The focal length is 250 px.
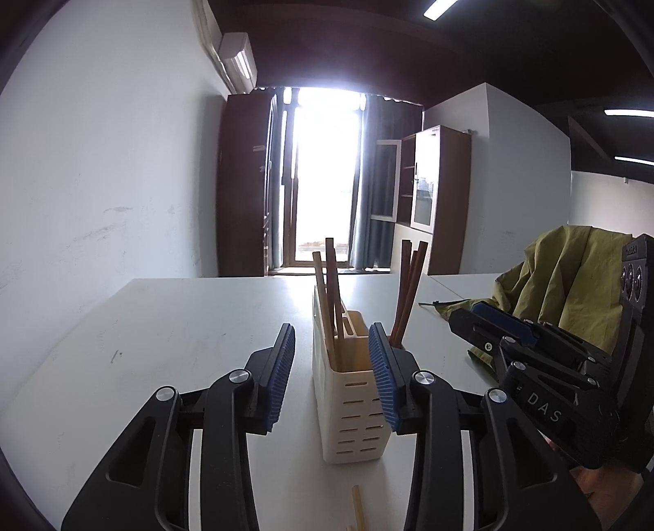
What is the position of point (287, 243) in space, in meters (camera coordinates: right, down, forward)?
(-0.594, -0.360, 3.364)

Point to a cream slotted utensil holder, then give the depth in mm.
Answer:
(352, 413), 210 mm

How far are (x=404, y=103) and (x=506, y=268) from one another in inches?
99.35

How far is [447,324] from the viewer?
59.6 centimetres

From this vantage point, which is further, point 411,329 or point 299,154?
point 299,154

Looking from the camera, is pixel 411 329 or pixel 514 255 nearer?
pixel 411 329

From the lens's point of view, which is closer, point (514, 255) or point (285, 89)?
point (514, 255)

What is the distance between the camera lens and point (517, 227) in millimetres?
2032

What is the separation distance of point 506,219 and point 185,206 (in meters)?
2.71

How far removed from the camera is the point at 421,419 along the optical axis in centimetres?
6.2

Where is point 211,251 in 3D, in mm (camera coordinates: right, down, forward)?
(-1022, -160, 1963)

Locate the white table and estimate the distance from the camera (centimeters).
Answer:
[164,327], 49.0 centimeters

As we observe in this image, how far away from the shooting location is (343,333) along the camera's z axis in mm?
240

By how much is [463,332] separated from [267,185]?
7.849 ft

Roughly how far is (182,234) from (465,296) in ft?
5.03

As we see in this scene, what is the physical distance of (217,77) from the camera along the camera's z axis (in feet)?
4.77

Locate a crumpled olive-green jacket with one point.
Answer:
(564, 282)

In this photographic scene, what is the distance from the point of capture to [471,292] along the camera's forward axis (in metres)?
0.81

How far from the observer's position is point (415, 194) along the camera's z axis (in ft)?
8.38

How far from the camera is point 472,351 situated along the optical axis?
431 millimetres
